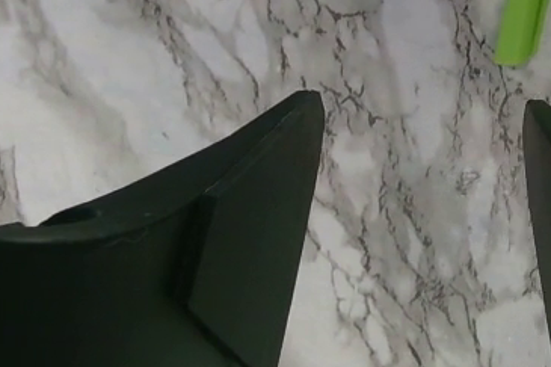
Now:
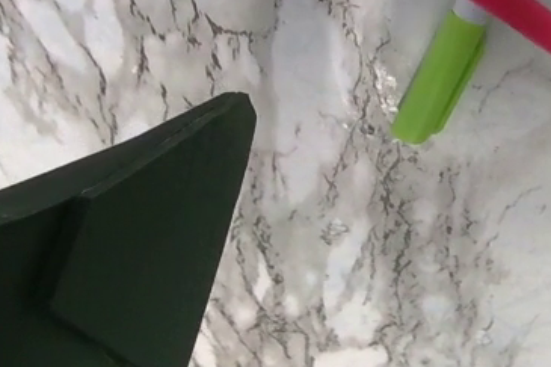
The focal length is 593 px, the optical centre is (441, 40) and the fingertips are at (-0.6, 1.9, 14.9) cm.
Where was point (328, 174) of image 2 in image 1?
[450, 124]
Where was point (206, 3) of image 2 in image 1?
out of view
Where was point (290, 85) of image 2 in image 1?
[403, 49]
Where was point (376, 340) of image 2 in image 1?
[528, 287]
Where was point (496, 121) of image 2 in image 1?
out of view
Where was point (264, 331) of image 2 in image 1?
[426, 300]
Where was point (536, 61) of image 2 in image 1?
out of view
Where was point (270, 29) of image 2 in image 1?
[378, 4]
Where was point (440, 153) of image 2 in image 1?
[540, 79]
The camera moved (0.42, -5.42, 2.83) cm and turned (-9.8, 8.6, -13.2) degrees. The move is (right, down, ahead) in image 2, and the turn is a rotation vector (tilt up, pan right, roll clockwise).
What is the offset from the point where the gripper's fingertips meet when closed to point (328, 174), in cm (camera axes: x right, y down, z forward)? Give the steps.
Same point in image 1: (450, 124)
Lens distortion: small
With the camera's turn undone = (450, 124) rotated by (9.8, -8.6, 13.2) degrees = (354, 13)
Parallax in y = 13 - 174 = -161 px
Pixels from centre = 13 - 40 = -27 px
Depth = (focal length * move down - pixels from centre * move ahead) / parallax = (593 * (-5.42) - (-27) * 2.83) / (-161) = (-3214.06 - (-76.41)) / (-161) = -3137.65 / (-161) = 19.5 cm
Right of the camera = (x - centre x) * depth / focal length = (328 - 441) * 19.5 / 593 = -3.7 cm
Down from the camera = (y - centre y) * depth / focal length = (174 - 40) * 19.5 / 593 = 4.4 cm
From the fingertips = (right, down, depth) - fingertips = (-3.7, 4.4, 19.5) - (-0.6, 1.9, 14.9) = (-3.1, 2.5, 4.6) cm
Between the fingers? no
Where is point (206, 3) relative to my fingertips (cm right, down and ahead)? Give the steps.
Same point in image 1: out of view, so can't triangulate
Estimated depth ≈ 17.4 cm
Right of the camera = (x - centre x) * depth / focal length = (206 - 441) * 17.4 / 593 = -6.9 cm
Down from the camera = (y - centre y) * depth / focal length = (3 - 40) * 17.4 / 593 = -1.1 cm
From the fingertips = (right, down, depth) - fingertips = (-6.9, -1.1, 17.4) - (-0.6, 1.9, 14.9) = (-6.3, -3.0, 2.5) cm
Between the fingers? no
